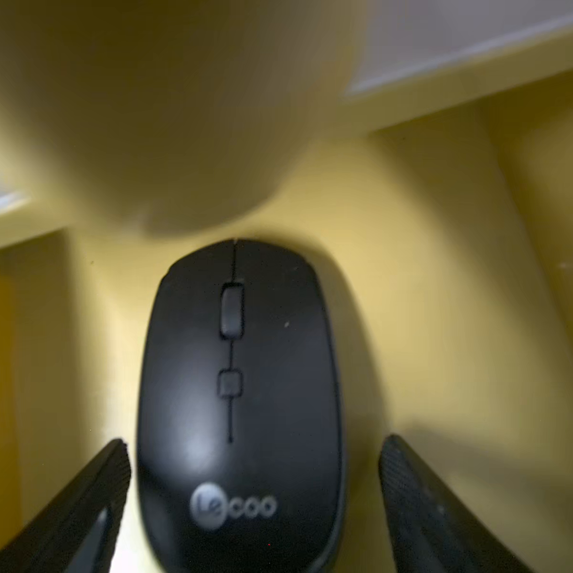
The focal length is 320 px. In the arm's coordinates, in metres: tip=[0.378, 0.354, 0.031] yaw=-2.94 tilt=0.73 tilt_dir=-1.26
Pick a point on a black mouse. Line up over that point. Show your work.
Black mouse: pixel (242, 440)
Going straight down, the gripper lands at: (250, 461)
Gap right in the picture ~ 0.000 m
Gap up in the picture ~ 0.008 m
Picture right, in the arm's axes = (cos(yaw), sin(yaw)) = (cos(-2.94), sin(-2.94)) = (-0.980, -0.200)
Picture up, in the arm's axes = (-sin(yaw), cos(yaw)) = (0.200, -0.980)
Move = gap right * picture right + gap up * picture up = 0.000 * (-0.980, -0.200) + 0.008 * (0.200, -0.980) = (0.002, -0.008) m
Target = tip + move = (0.378, 0.354) + (0.002, -0.008) = (0.380, 0.346) m
Length of the move = sqrt(0.002**2 + (-0.008)**2) = 0.008 m
Lined up before moving (within 0.02 m)? 0.008 < 0.02, so yes
